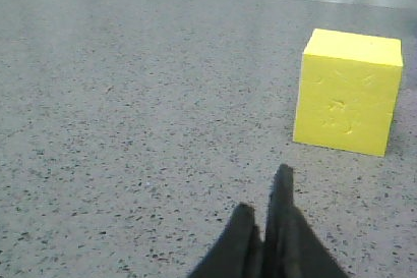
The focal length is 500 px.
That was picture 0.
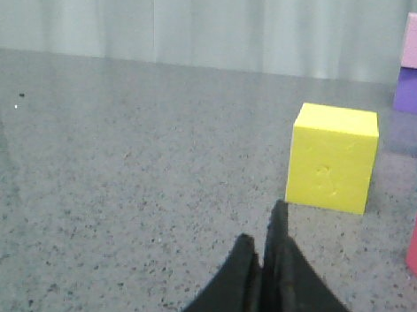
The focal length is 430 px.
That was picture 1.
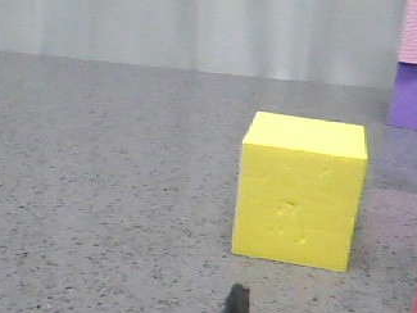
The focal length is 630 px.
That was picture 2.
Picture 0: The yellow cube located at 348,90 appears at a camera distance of 30.5 cm.
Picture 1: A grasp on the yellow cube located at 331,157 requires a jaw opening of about 6.0 cm.
